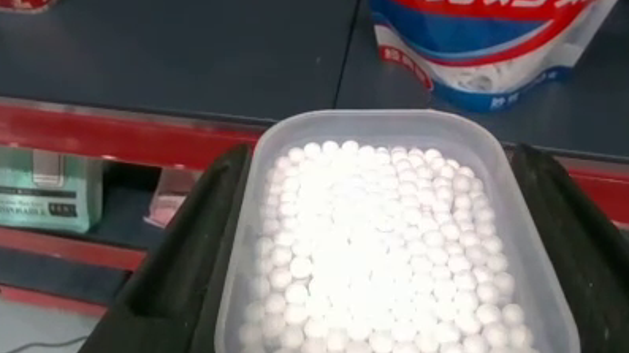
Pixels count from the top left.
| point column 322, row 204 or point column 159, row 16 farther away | Point column 159, row 16. |
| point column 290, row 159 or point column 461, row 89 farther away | Point column 461, row 89. |
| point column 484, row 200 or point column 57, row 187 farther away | Point column 57, row 187. |
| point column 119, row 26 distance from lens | 39.7 cm. |
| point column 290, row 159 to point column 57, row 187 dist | 77.4 cm. |
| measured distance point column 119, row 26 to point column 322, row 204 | 34.3 cm. |
